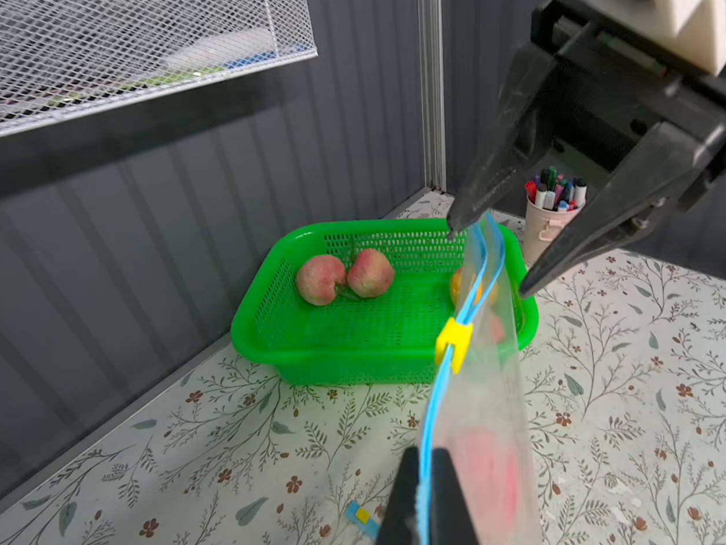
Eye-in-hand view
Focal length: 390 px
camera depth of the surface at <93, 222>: 48.8 cm
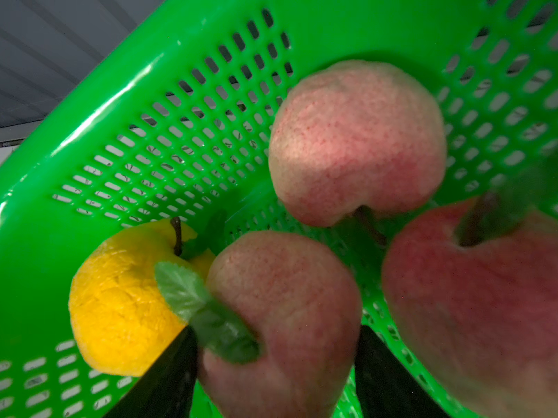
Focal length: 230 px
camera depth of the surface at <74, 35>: 17.1 cm
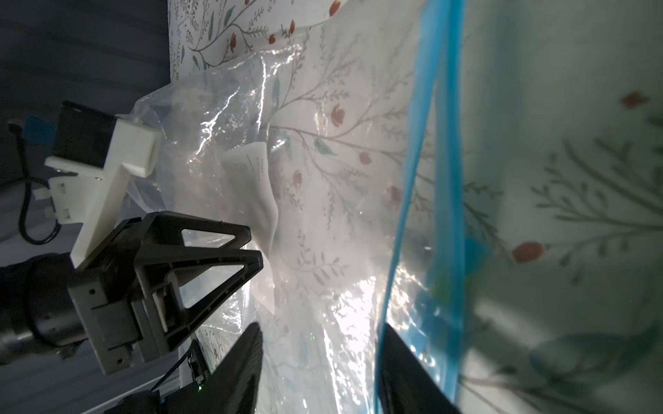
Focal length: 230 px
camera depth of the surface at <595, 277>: 6.5 cm
